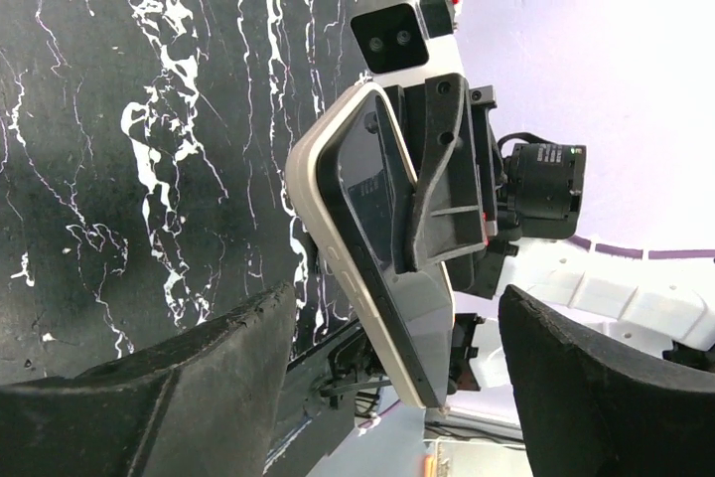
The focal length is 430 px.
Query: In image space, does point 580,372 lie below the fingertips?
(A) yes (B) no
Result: A
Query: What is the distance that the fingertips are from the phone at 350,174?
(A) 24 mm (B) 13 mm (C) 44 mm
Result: C
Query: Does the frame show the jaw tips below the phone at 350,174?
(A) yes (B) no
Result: A
